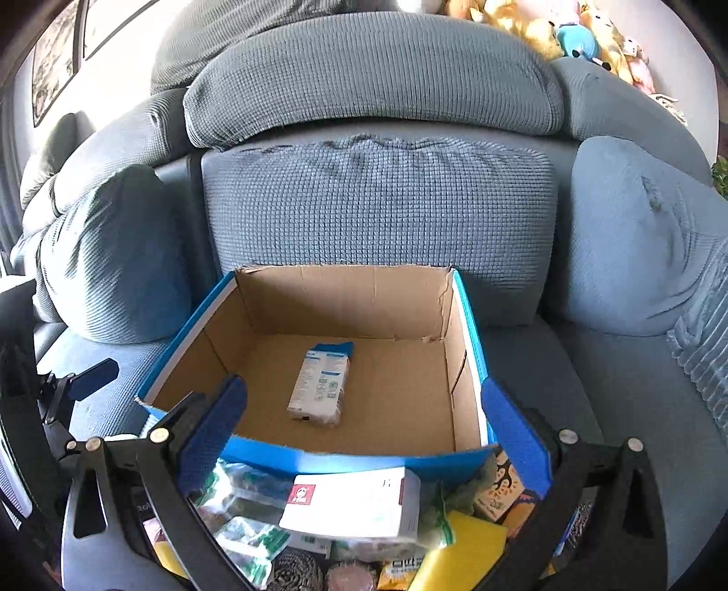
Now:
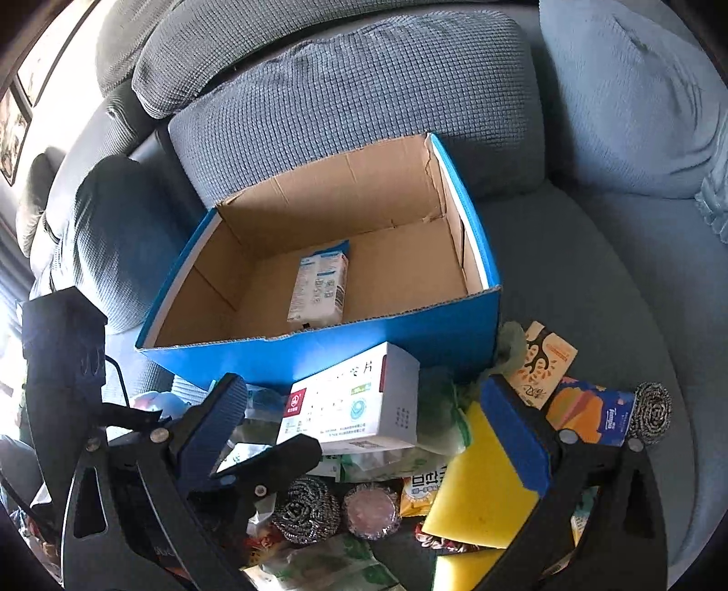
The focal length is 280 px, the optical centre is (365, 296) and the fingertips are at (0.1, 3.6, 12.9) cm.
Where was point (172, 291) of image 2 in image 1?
[179, 351]
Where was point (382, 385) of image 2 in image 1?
[400, 500]
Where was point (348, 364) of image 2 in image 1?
[364, 477]
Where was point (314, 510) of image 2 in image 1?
[304, 579]
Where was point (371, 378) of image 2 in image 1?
[389, 492]
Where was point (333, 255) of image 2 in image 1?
[338, 356]
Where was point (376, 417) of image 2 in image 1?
[395, 522]
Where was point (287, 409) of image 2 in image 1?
[292, 497]
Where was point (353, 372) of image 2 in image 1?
[369, 484]
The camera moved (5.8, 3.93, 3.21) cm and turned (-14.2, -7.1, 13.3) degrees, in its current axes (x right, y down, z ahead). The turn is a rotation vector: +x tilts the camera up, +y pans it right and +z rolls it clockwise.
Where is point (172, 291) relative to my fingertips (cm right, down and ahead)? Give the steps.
Same point in image 1: (179, 351)
Lens distortion: too large to triangulate
Depth by eye ≈ 26.1 cm
Right of the camera ≈ -21.8 cm
Down from the camera ≈ -0.6 cm
From the fingertips = (right, down, depth) - fingertips = (-21.8, -0.6, 26.1) - (0.1, 3.6, 12.9) = (-21.9, -4.2, 13.2) cm
Would the fingertips close on that exact spot? no
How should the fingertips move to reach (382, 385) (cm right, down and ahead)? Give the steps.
Same point in image 1: (400, 500)
Lens distortion: too large to triangulate
Depth by eye ≈ 13.2 cm
Right of the camera ≈ 0.8 cm
Down from the camera ≈ 4.4 cm
From the fingertips = (right, down, depth) - fingertips = (0.8, 4.4, 13.2) - (0.1, 3.6, 12.9) = (0.7, 0.8, 0.3) cm
Would the fingertips close on that exact spot? yes
